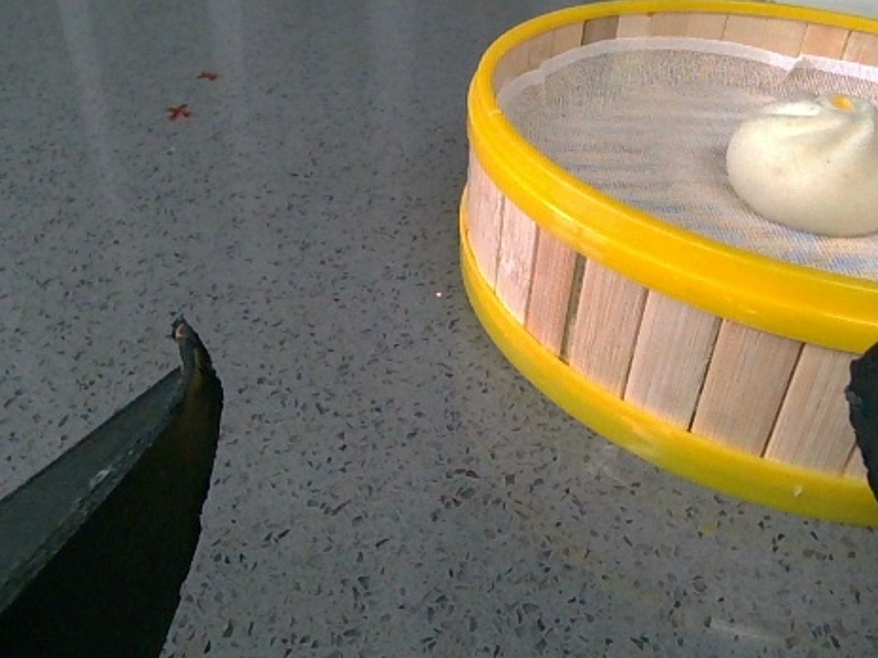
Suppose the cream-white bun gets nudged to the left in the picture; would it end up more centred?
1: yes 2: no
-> 1
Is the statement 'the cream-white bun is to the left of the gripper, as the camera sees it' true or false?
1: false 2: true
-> 1
